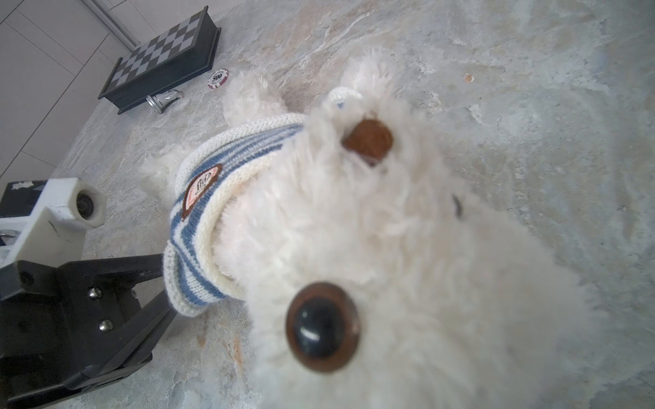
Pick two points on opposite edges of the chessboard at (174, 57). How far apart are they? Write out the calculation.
True span: about 25.7 cm
Edge pixels: (107, 98), (220, 30)
Span in the image = sqrt((220 - 107)^2 + (98 - 30)^2) = 132 px
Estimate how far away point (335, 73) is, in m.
0.288
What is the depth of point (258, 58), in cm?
36.8
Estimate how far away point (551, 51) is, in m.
0.198
